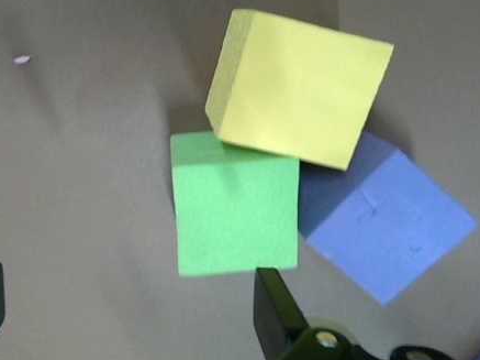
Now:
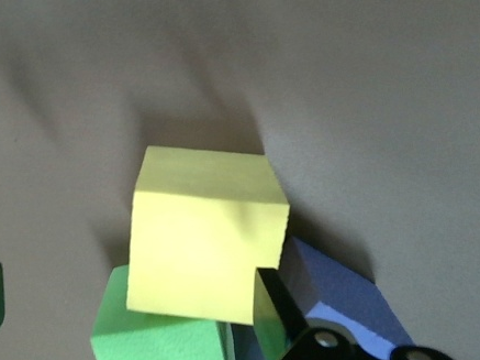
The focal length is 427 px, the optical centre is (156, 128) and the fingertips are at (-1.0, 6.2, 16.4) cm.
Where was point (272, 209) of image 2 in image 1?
[376, 50]
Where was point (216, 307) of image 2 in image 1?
[304, 144]
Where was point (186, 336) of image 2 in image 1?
[266, 173]
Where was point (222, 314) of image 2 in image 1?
[308, 152]
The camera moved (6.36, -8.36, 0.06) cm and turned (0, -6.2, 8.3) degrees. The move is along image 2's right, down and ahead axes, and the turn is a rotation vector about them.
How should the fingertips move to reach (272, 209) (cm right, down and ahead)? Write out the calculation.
Match in image 1: (376, 50)
Lens distortion: small
Without the rotation = (376, 50) rotated by (0, 6.2, -8.3) degrees = (423, 9)
Disparity in y = 9 - 209 = -200 px
Pixels from centre = 9 - 128 = -119 px
Depth = (focal length * move down - pixels from centre * move ahead) / disparity = (427 * (-8.36) - (-119) * 0.06) / (-200) = (-3569.72 - (-7.14)) / (-200) = -3562.58 / (-200) = 17.8 cm
Right of the camera = (x - centre x) * depth / focal length = (272 - 156) * 17.8 / 427 = 4.8 cm
Down from the camera = (y - centre y) * depth / focal length = (209 - 128) * 17.8 / 427 = 3.4 cm
Offset = (right, down, depth) - fingertips = (4.8, 3.4, 17.8) - (-1.0, 6.2, 16.4) = (5.8, -2.8, 1.4) cm
Between the fingers? no
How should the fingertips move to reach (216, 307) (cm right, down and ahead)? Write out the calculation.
Match in image 1: (304, 144)
Lens distortion: small
Without the rotation = (304, 144) rotated by (0, 6.2, -8.3) degrees = (359, 119)
Disparity in y = 119 - 307 = -188 px
Pixels from centre = 119 - 128 = -9 px
Depth = (focal length * move down - pixels from centre * move ahead) / disparity = (427 * (-8.36) - (-9) * 0.06) / (-188) = (-3569.72 - (-0.54)) / (-188) = -3569.18 / (-188) = 19.0 cm
Right of the camera = (x - centre x) * depth / focal length = (216 - 156) * 19.0 / 427 = 2.7 cm
Down from the camera = (y - centre y) * depth / focal length = (307 - 128) * 19.0 / 427 = 8.0 cm
Offset = (right, down, depth) - fingertips = (2.7, 8.0, 19.0) - (-1.0, 6.2, 16.4) = (3.7, 1.8, 2.6) cm
Between the fingers? no
